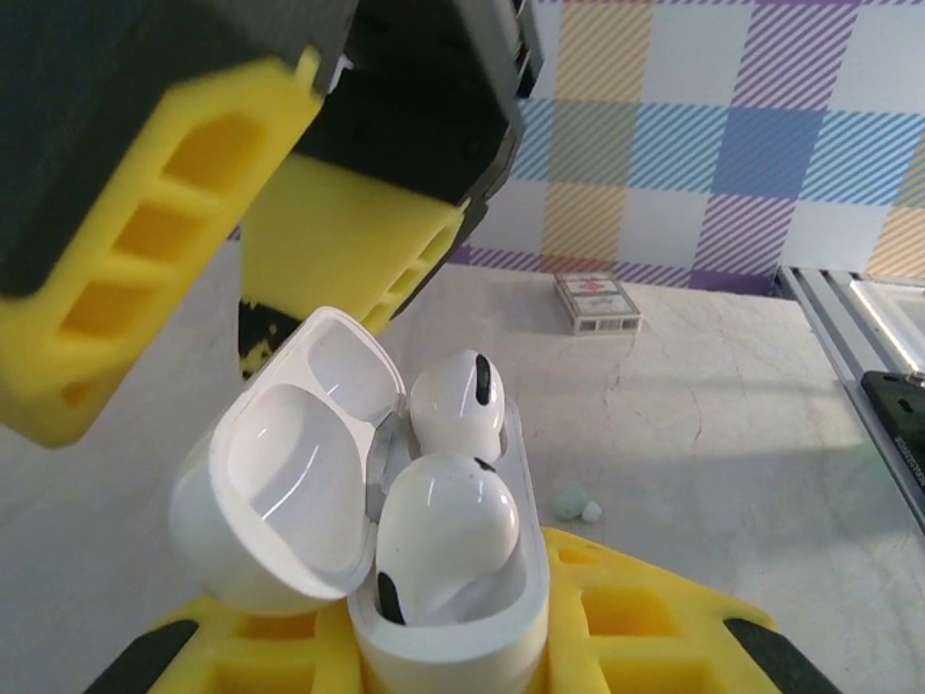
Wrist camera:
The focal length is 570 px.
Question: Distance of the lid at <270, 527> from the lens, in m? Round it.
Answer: 0.05 m.

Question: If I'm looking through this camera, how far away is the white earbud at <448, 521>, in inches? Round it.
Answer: 2 in.

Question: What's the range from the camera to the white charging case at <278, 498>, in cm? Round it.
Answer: 6 cm.

